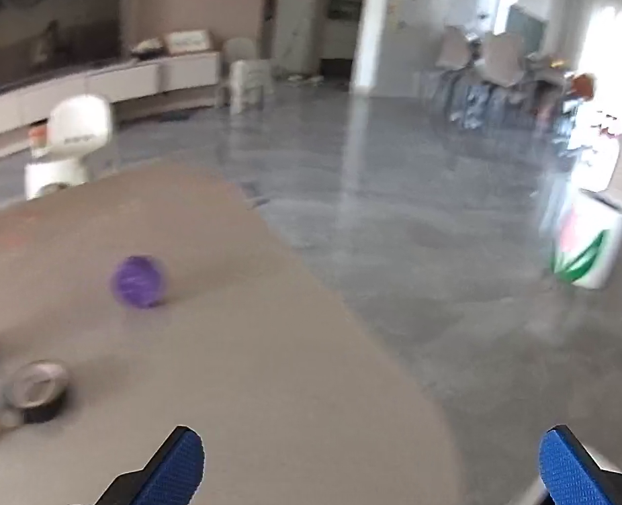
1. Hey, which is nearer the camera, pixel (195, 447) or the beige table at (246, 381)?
When pixel (195, 447) and the beige table at (246, 381) are compared by distance to the camera, the closer is pixel (195, 447).
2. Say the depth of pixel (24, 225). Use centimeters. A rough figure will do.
Pixel (24, 225) appears at a camera distance of 48 centimetres.
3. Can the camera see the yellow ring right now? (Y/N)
N.
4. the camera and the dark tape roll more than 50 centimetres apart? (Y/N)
N.
